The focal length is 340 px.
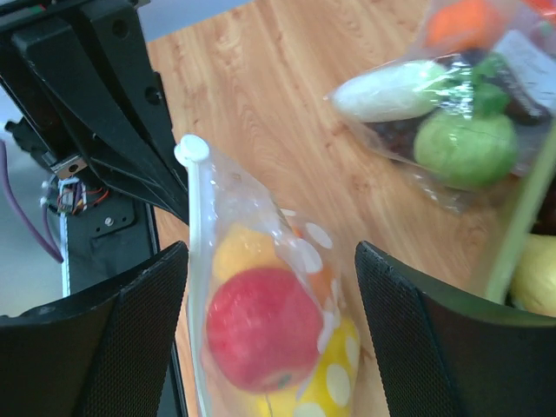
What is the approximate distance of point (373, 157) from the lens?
0.435 meters

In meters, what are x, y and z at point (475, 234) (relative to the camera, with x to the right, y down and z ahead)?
(0.226, 0.031, 0.375)

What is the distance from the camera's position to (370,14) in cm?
53.1

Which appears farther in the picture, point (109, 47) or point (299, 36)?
point (299, 36)

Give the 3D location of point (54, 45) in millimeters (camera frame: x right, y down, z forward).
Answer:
(-88, -64, 132)

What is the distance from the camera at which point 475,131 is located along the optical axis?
0.316 metres

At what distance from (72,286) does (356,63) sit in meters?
0.507

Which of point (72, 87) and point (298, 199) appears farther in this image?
point (298, 199)

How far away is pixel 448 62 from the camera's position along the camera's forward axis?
0.321 metres

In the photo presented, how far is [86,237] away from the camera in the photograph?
18.38 inches

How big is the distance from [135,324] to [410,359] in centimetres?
7.7

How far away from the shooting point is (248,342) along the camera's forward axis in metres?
0.173

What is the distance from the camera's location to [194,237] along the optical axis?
15.9 centimetres

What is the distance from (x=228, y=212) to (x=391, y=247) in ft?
0.878

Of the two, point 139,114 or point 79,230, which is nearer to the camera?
point 139,114

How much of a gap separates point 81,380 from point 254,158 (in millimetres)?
415

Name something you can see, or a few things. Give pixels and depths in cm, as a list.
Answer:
- red fruit [261, 328]: 17.7 cm

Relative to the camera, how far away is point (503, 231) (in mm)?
252
